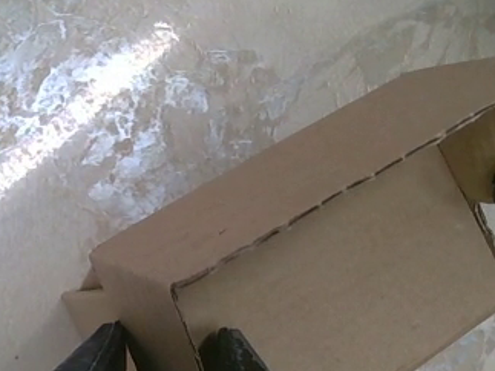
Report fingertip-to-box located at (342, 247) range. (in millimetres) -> 53 millimetres
